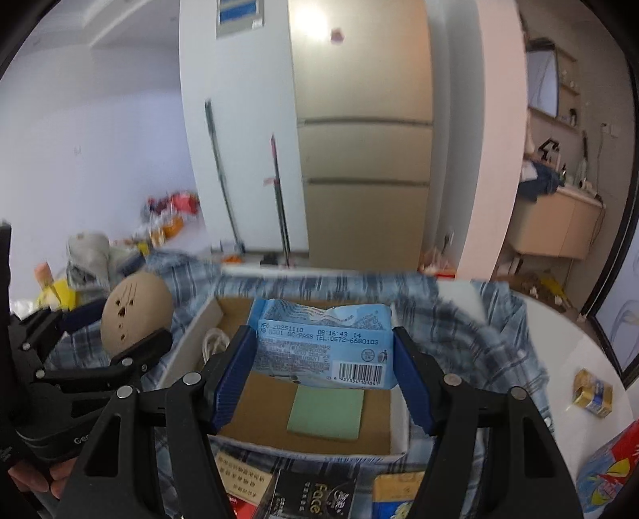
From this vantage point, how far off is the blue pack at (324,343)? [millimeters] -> That's 104 mm.
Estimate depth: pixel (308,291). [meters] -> Its depth is about 0.377 m.
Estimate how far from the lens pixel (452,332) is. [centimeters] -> Maybe 26.4 cm.
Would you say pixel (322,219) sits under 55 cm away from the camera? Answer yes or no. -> no
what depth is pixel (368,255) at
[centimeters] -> 112.1 cm from the camera.
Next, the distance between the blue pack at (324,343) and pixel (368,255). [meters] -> I'd say 1.043 m.
